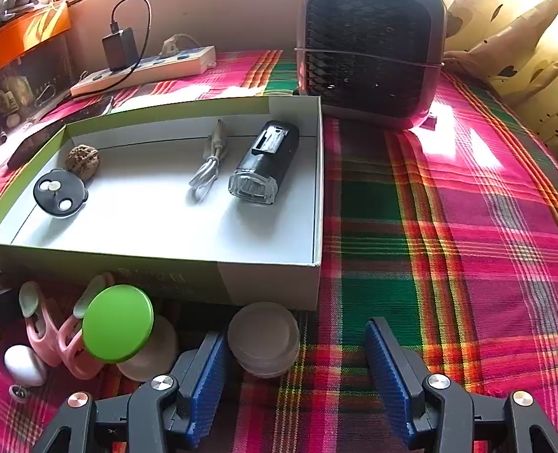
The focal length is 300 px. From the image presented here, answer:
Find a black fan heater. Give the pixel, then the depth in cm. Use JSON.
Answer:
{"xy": [370, 50], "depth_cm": 18.6}

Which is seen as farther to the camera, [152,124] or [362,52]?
[152,124]

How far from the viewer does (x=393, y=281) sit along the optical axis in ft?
0.45

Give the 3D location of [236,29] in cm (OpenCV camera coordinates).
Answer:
(-8.1, -35.8, 45.6)

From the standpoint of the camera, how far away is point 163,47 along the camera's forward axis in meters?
0.38

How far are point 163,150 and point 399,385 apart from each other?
0.22m

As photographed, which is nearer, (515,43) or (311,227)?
(311,227)

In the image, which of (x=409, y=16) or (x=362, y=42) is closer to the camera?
(x=409, y=16)

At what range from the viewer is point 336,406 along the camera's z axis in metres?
0.10

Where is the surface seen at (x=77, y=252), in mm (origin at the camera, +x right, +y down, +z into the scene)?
(-89, 10, 111)

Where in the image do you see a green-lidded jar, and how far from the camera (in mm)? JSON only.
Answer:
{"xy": [119, 323], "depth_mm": 96}

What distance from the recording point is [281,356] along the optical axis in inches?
3.93

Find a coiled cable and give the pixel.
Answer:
(206,172)

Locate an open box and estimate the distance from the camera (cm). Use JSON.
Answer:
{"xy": [270, 280], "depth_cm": 11.1}

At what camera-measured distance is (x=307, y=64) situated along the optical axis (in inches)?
8.45

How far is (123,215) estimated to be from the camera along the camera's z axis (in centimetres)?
17.8

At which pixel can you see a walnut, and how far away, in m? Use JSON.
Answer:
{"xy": [82, 160], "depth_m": 0.194}

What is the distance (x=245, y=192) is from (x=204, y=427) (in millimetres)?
126

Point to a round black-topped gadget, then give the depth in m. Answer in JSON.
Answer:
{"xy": [59, 193], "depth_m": 0.177}

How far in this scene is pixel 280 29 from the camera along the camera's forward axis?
448 millimetres

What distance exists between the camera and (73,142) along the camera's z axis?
236mm

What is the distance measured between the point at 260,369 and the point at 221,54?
49.3 cm

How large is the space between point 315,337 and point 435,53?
20.6 cm
